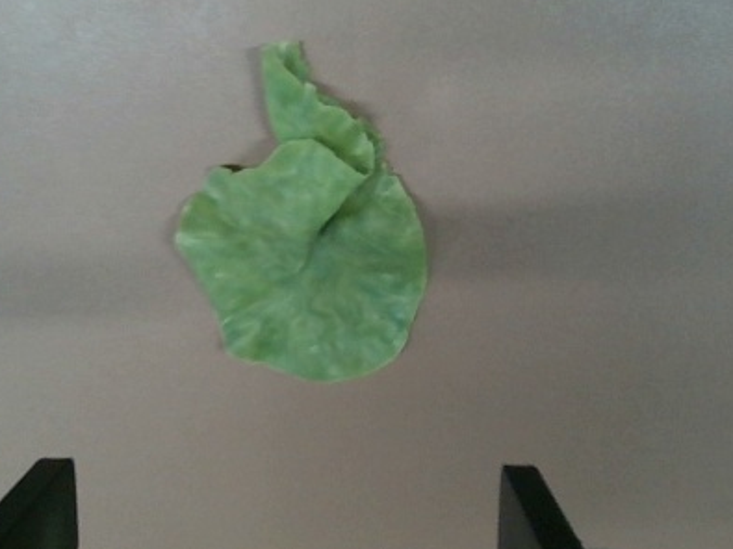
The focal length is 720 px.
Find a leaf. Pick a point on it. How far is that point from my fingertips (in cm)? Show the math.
Where the fingertips would meet: pixel (289, 500), depth ~ 16.4 cm
Leaf: pixel (305, 249), depth ~ 31.4 cm
Ahead = object depth - fingertip depth = 31.4 - 16.4 = 15.0 cm
Right of the fingertips ~ -0.2 cm
Down from the fingertips ~ -5.3 cm
Total distance = sqrt(ahead**2 + right**2 + down**2) = sqrt(15.0**2 + (-0.2)**2 + (-5.3)**2) = 15.9 cm
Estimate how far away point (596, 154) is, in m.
0.313
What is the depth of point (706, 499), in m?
0.368
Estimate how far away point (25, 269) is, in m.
0.324
